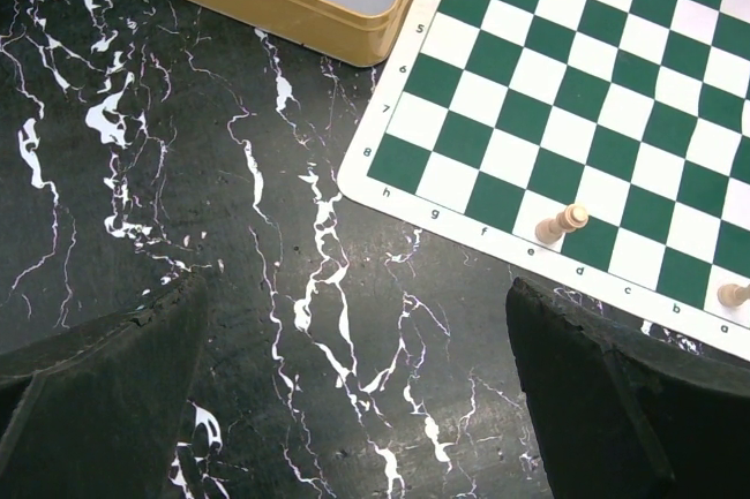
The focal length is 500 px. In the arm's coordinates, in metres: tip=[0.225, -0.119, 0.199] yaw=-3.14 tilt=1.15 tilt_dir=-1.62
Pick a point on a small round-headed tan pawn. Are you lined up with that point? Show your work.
Small round-headed tan pawn: at (734, 294)
Spot straight below the gripper: (330, 328)
Gap right in the image ≈ 0.283 m
Gap up in the image ≈ 0.025 m
Image right, in the arm's axes = (cos(yaw), sin(yaw)) = (cos(-3.14), sin(-3.14)) = (-1.000, -0.002)
Image up, in the arm's axes = (-sin(yaw), cos(yaw)) = (0.002, -1.000)
Move = gap right × image right + gap up × image up = 0.283 × (-1.000, -0.002) + 0.025 × (0.002, -1.000) = (-0.283, -0.026) m
Goal = tip + move = (0.225, -0.119) + (-0.283, -0.026) = (-0.058, -0.145) m
Distance to move = √((-0.283)² + (-0.026)²) = 0.284 m
Lined up (within 0.02 m)? 0.284 ≥ 0.02, so no
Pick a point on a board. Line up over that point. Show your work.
Board: at (594, 84)
Spot straight below the gripper: (330, 328)
Gap right in the image ≈ 0.203 m
Gap up in the image ≈ 0.189 m
Image right, in the arm's axes = (cos(yaw), sin(yaw)) = (cos(-3.14), sin(-3.14)) = (-1.000, -0.002)
Image up, in the arm's axes = (-sin(yaw), cos(yaw)) = (0.002, -1.000)
Move = gap right × image right + gap up × image up = 0.203 × (-1.000, -0.002) + 0.189 × (0.002, -1.000) = (-0.203, -0.189) m
Goal = tip + move = (0.225, -0.119) + (-0.203, -0.189) = (0.022, -0.308) m
Distance to move = √((-0.203)² + (-0.189)²) = 0.277 m
Lined up already (within 0.02 m)? 0.277 ≥ 0.02, so no
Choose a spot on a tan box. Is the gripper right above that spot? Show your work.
Tan box: at (346, 15)
Spot straight below the gripper: (330, 328)
Gap right in the image ≈ 0.004 m
Gap up in the image ≈ 0.196 m
Image right, in the arm's axes = (cos(yaw), sin(yaw)) = (cos(-3.14), sin(-3.14)) = (-1.000, -0.002)
Image up, in the arm's axes = (-sin(yaw), cos(yaw)) = (0.002, -1.000)
Move = gap right × image right + gap up × image up = 0.004 × (-1.000, -0.002) + 0.196 × (0.002, -1.000) = (-0.004, -0.196) m
Goal = tip + move = (0.225, -0.119) + (-0.004, -0.196) = (0.221, -0.315) m
Distance to move = √((-0.004)² + (-0.196)²) = 0.196 m
Lined up (within 0.02 m)? 0.196 ≥ 0.02, so no
